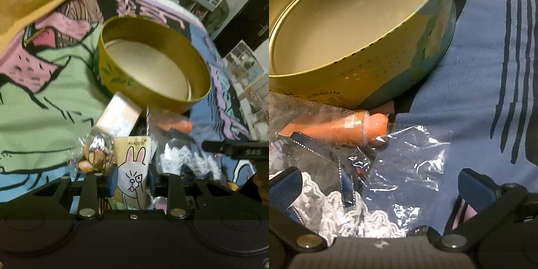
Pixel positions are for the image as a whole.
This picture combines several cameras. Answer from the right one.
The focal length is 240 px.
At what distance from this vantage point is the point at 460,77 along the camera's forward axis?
0.781 feet

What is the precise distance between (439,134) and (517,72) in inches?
4.05

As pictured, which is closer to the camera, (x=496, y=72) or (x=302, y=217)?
(x=302, y=217)

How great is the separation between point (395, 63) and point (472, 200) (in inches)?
5.37

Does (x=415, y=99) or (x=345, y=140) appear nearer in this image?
(x=345, y=140)

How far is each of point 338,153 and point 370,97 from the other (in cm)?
6.2

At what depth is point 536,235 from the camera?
2.23 inches

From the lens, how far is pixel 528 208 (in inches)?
3.16

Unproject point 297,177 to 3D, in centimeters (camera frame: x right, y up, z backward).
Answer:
(-5.4, -2.3, -11.8)

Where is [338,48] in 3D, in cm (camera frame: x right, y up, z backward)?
(-7.9, 10.6, -28.3)

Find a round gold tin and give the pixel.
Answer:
[346,25]

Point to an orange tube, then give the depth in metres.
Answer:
(352,128), 0.210 metres

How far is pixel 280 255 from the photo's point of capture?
0.049m

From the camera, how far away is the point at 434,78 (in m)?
0.245

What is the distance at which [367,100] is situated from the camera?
0.232 metres

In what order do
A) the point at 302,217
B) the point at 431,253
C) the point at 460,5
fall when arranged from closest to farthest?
1. the point at 431,253
2. the point at 302,217
3. the point at 460,5

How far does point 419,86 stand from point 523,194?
7.10 inches

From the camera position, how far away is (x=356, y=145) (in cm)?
21.3

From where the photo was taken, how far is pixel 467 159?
0.208 meters
